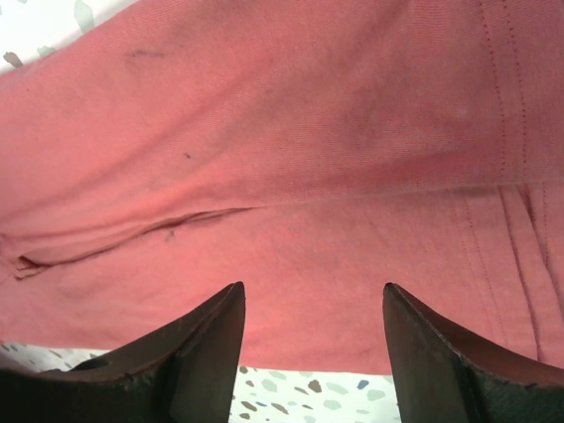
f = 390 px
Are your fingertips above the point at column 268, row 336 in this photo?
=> Yep
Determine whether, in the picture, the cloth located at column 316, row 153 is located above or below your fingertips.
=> Above
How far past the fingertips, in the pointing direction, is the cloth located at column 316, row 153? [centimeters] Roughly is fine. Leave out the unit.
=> 6
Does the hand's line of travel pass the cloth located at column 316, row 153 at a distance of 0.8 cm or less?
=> Nope
